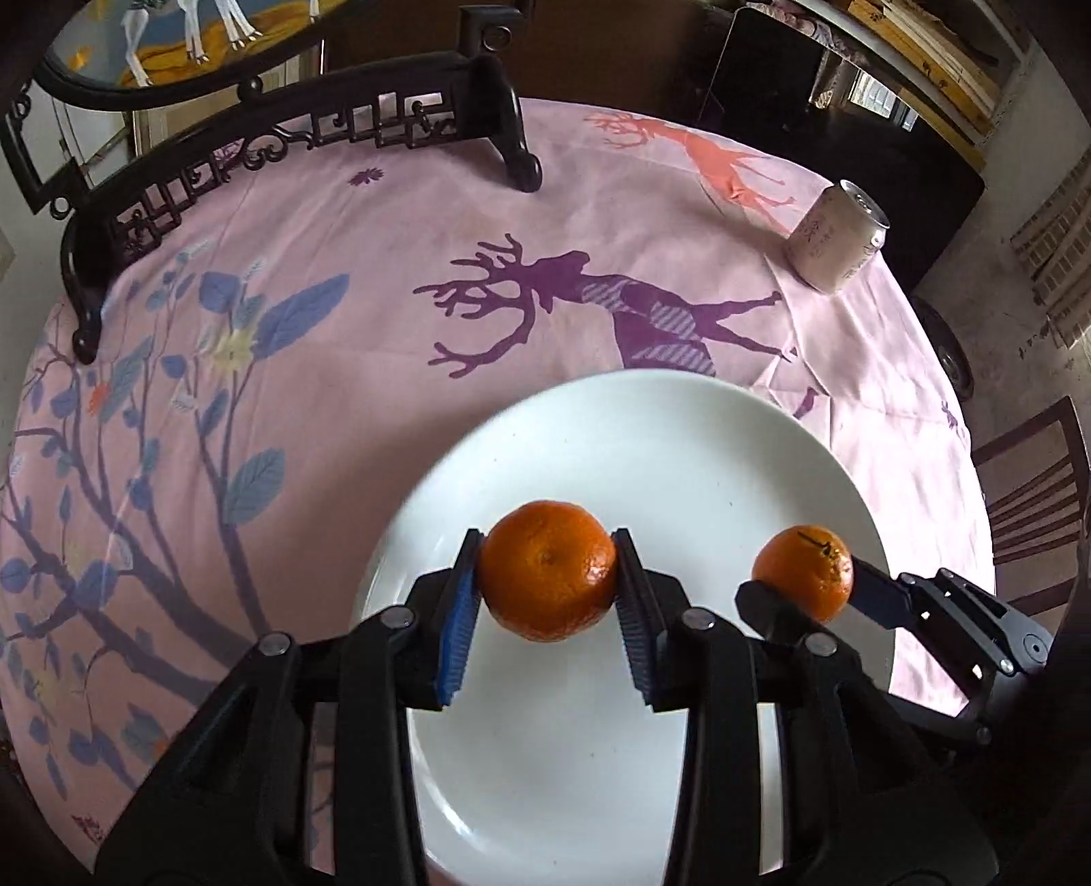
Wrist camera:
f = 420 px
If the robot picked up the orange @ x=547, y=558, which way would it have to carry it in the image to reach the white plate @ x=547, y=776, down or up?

Down

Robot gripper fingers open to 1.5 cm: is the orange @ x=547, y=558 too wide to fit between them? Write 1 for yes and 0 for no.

1

